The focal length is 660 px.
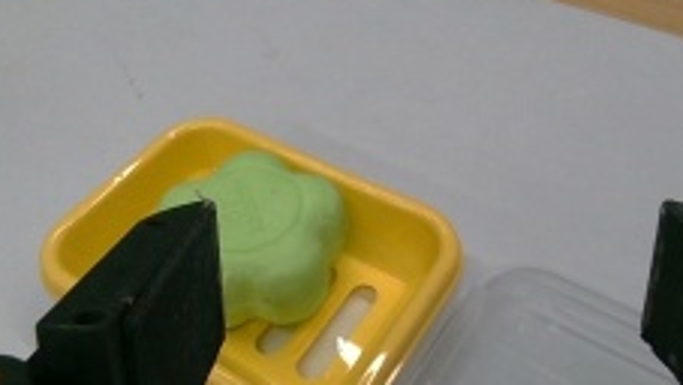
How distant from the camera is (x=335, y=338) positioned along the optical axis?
0.23 metres

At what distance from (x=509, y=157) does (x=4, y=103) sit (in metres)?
0.25

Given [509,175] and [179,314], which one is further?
[509,175]

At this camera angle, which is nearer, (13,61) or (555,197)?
(555,197)

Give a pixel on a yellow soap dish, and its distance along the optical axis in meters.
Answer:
(425,239), 0.227 meters

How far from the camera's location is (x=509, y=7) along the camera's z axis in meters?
0.37

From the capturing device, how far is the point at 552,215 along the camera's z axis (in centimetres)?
26.8

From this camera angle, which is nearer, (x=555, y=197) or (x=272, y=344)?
(x=272, y=344)

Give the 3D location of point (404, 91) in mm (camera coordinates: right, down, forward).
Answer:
(32, -50, 329)

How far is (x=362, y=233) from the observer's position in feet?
0.80

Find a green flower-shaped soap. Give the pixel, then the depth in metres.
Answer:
[269, 233], 0.211 metres

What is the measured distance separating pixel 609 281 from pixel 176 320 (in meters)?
0.20

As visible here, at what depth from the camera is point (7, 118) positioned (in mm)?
334

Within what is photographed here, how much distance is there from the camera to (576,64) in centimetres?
33.5

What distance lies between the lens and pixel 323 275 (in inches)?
8.47

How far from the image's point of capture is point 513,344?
22.7 cm

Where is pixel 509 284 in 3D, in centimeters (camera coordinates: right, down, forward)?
(6.4, 3.5, 24.3)

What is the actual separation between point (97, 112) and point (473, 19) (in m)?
0.21

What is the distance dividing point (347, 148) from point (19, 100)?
0.566 feet
